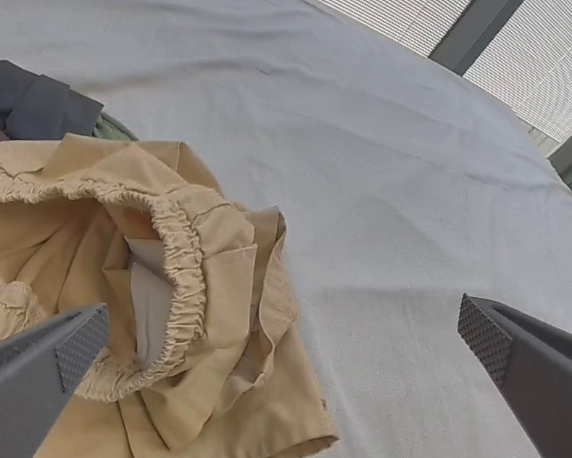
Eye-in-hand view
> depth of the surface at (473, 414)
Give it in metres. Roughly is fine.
about 0.40m
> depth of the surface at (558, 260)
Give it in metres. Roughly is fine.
about 0.74m
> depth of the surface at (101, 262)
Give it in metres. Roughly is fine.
about 0.24m
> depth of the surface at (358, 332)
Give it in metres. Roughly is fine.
about 0.39m
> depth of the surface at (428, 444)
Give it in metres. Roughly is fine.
about 0.35m
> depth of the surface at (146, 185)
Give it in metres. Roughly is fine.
about 0.21m
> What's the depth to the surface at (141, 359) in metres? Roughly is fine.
about 0.21m
